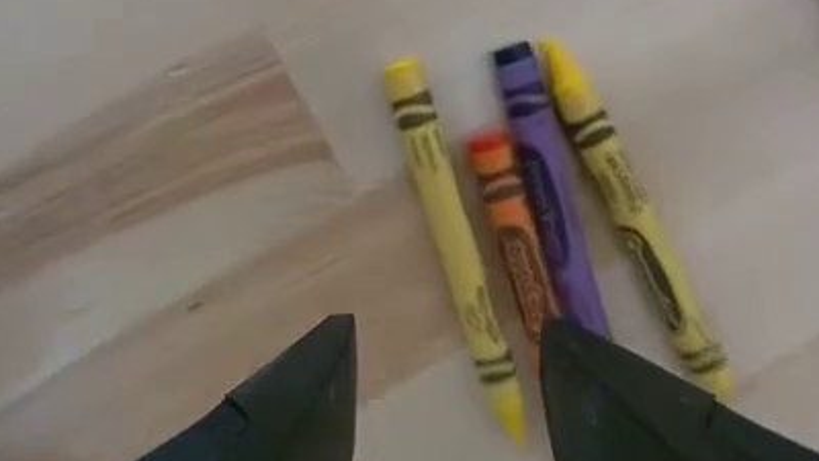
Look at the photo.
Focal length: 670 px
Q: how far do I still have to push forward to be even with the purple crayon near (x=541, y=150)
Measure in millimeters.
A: 42 mm.
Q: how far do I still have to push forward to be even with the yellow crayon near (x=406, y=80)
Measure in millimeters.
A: 44 mm.
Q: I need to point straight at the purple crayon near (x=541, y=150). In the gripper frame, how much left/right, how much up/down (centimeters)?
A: Right: 2 cm, up: 2 cm.
